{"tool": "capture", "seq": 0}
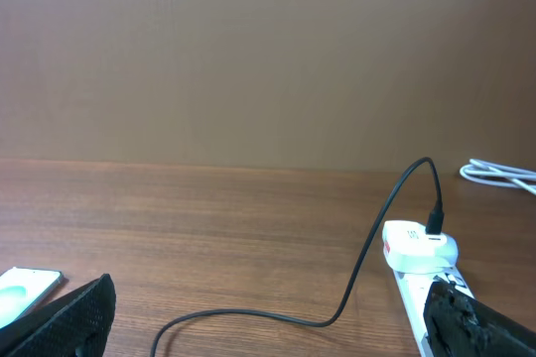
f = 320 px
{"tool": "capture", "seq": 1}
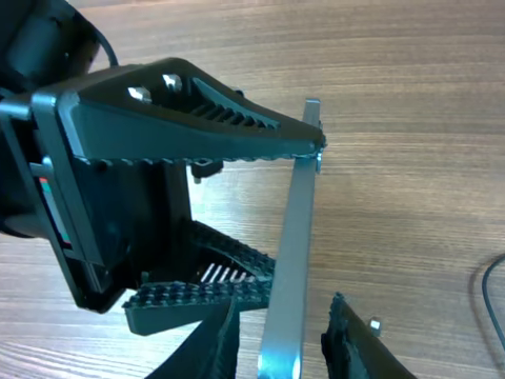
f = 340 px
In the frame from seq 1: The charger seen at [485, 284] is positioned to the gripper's right.
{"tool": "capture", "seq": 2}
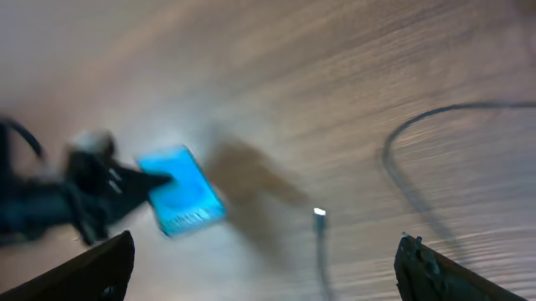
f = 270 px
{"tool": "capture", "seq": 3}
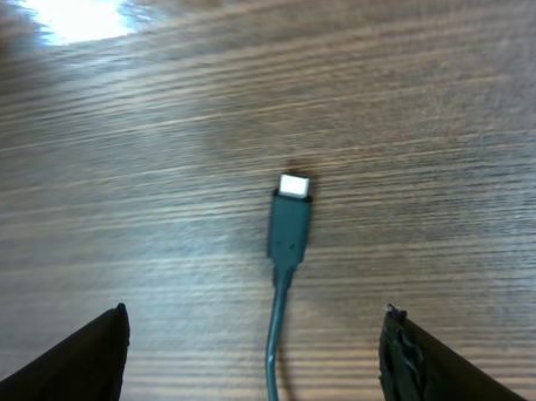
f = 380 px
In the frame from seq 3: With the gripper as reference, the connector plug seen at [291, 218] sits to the right.
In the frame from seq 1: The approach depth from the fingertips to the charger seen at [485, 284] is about nineteen centimetres.
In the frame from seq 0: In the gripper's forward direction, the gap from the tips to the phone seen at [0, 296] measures eighteen centimetres.
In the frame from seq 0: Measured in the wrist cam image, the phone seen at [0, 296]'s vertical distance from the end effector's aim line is eighteen centimetres down.
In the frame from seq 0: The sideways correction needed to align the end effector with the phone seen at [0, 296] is twenty-eight centimetres to the left.
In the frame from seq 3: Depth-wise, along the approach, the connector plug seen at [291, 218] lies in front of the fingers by three centimetres.
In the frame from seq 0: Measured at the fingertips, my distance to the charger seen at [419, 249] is twenty-eight centimetres.
